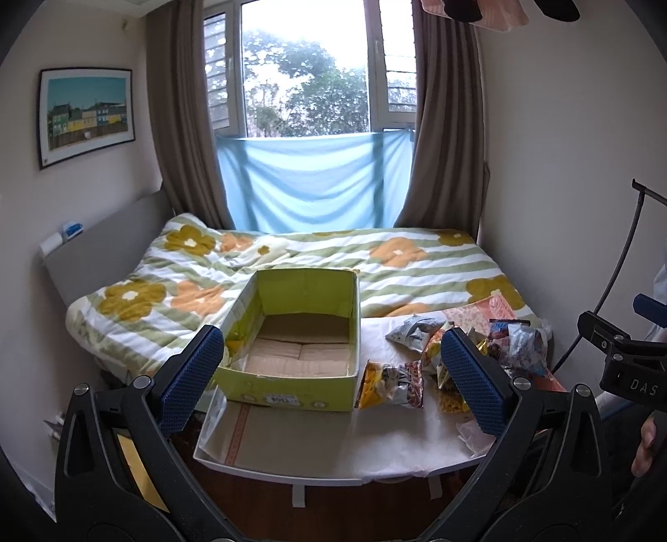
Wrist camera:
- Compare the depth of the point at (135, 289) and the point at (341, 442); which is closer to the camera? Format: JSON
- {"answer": "point at (341, 442)"}
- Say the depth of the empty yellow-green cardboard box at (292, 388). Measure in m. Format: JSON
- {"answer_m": 0.399}
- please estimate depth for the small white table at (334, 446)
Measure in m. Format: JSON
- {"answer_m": 0.377}
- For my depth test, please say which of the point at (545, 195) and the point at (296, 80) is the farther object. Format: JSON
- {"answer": "point at (296, 80)"}
